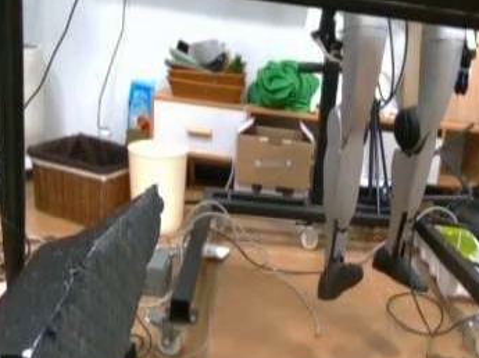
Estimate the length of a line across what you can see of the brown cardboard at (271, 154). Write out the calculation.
Physical size ≈ 36.7 cm
Edge pixels: (236, 151), (312, 158)
Size in pixels = sqrt((312 - 236)^2 + (158 - 151)^2) = 76 px
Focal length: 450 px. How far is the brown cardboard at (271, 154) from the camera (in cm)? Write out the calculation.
Depth = focal length * physical size / size in pixels = 450 * 36.7 / 76 = 217.3 cm
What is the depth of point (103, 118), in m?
2.611
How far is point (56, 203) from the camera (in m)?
1.942
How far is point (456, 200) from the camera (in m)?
2.198
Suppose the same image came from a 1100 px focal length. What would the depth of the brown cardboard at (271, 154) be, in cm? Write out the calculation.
Depth = focal length * physical size / size in pixels = 1100 * 36.7 / 76 = 531.2 cm
